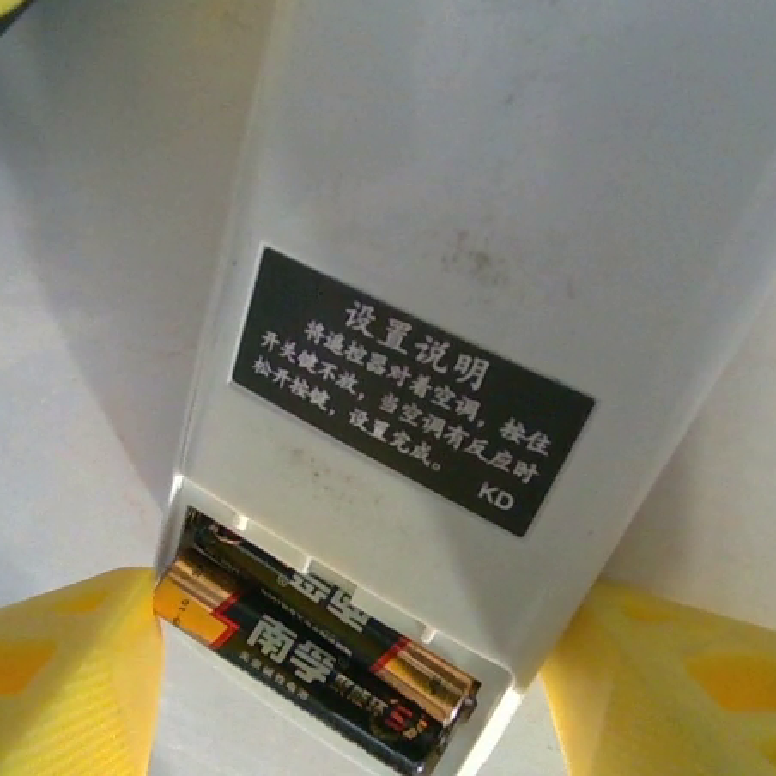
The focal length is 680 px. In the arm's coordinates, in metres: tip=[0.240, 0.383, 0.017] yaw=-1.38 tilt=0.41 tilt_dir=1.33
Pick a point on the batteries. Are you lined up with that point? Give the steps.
Batteries: pixel (321, 656)
Spot straight below the gripper: (363, 605)
Error right in the image ≈ -0.001 m
Error up in the image ≈ 0.002 m
Image right, in the arm's axes = (cos(yaw), sin(yaw)) = (cos(-1.38), sin(-1.38)) = (0.190, -0.982)
Image up, in the arm's axes = (-sin(yaw), cos(yaw)) = (0.982, 0.190)
Move = error right * image right + error up * image up = -0.001 * (0.190, -0.982) + 0.002 * (0.982, 0.190) = (0.002, 0.001) m
New position = tip + move = (0.240, 0.383) + (0.002, 0.001) = (0.242, 0.384) m
Distance to move = sqrt(0.002^2 + 0.001^2) = 0.002 m
Lined up (within 0.02 m)? 0.002 < 0.02, so yes
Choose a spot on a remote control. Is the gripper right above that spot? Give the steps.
Remote control: pixel (495, 208)
Spot straight below the gripper: (363, 605)
Error right in the image ≈ 0.017 m
Error up in the image ≈ 0.056 m
Image right, in the arm's axes = (cos(yaw), sin(yaw)) = (cos(-1.38), sin(-1.38)) = (0.190, -0.982)
Image up, in the arm's axes = (-sin(yaw), cos(yaw)) = (0.982, 0.190)
Move = error right * image right + error up * image up = 0.017 * (0.190, -0.982) + 0.056 * (0.982, 0.190) = (0.058, -0.006) m
New position = tip + move = (0.240, 0.383) + (0.058, -0.006) = (0.298, 0.377) m
Distance to move = sqrt(0.058^2 + (-0.006)^2) = 0.058 m
Lined up (within 0.02 m)? 0.058 >= 0.02, so no
